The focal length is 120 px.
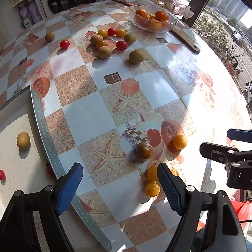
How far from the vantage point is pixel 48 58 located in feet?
0.61

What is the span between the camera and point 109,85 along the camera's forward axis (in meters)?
0.18

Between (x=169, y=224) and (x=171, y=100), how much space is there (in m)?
0.21

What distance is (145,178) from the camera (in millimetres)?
158

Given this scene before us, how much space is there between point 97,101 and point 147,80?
0.09 meters

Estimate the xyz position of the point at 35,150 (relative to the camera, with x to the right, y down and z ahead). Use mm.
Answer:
(-142, 37, 144)

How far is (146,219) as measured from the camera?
5.64 inches

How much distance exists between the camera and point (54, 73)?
18.0 centimetres

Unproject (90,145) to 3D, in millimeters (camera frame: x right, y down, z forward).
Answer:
(-49, 27, 160)

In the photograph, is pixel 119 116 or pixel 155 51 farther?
pixel 155 51

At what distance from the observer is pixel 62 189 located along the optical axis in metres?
0.07

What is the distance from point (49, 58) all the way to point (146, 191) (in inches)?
12.05

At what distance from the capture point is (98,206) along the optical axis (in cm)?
14.1

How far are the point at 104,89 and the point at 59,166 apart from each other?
132 mm

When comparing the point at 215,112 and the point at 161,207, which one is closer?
the point at 161,207

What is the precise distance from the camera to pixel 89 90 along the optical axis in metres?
0.18

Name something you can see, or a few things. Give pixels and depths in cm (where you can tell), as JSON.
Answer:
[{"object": "tan round fruit", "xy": [23, 140], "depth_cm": 12.6}, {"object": "wooden board", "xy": [184, 38], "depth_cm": 23.4}, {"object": "small red tomato", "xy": [0, 174]}, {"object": "white tray", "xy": [45, 128], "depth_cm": 14.4}, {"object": "orange fruit", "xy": [180, 141], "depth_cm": 15.7}, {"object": "dark yellow-green tomato", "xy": [143, 150], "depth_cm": 14.9}]

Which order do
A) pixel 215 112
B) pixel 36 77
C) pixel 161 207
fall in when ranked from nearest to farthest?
pixel 161 207 → pixel 36 77 → pixel 215 112
